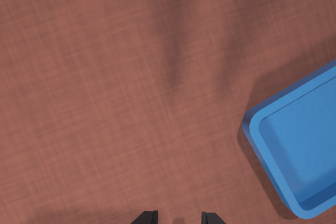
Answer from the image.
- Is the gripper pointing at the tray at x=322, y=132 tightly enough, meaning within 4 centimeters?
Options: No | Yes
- No
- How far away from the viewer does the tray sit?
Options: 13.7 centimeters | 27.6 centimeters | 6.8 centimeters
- 13.7 centimeters
